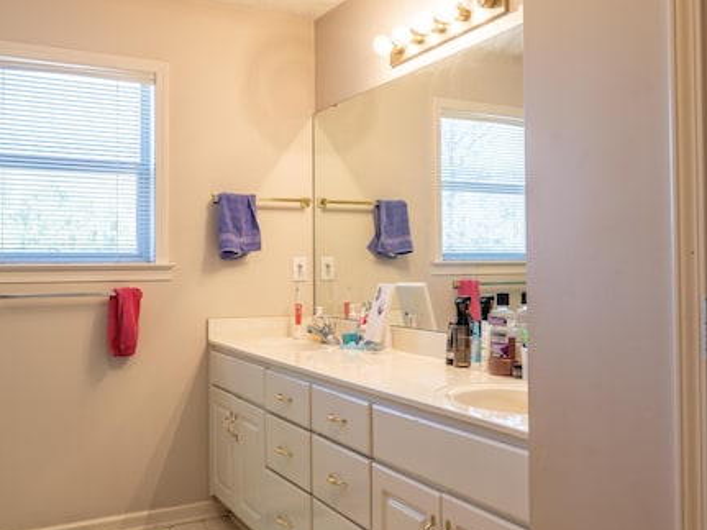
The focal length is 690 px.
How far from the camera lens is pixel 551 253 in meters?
1.25

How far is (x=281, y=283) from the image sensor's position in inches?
136

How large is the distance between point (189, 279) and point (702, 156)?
260cm

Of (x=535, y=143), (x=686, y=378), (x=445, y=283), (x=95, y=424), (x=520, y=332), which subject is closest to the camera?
(x=686, y=378)

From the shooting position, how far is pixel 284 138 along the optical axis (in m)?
3.46

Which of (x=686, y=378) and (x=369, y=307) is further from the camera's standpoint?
(x=369, y=307)

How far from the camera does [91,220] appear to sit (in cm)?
310

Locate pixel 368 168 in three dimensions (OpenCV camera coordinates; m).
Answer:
(0.07, -0.43, 3.09)

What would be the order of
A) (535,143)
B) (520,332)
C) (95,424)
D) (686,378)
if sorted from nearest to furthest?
(686,378)
(535,143)
(520,332)
(95,424)

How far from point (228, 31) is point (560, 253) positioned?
8.37 feet

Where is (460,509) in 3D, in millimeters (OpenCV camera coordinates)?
(249, 568, 1620)

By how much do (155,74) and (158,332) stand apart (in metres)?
1.17

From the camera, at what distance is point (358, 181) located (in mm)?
3165

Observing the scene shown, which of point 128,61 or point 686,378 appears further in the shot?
point 128,61

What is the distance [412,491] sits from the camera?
1792 mm

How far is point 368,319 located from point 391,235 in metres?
0.36

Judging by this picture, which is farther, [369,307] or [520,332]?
[369,307]

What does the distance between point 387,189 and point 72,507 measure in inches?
74.8

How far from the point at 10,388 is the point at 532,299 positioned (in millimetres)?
2431

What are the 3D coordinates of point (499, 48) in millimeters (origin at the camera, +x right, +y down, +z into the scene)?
(496, -736, 2309)

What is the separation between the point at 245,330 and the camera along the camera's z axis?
333cm

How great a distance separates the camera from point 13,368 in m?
2.95

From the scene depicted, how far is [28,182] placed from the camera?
3000 mm
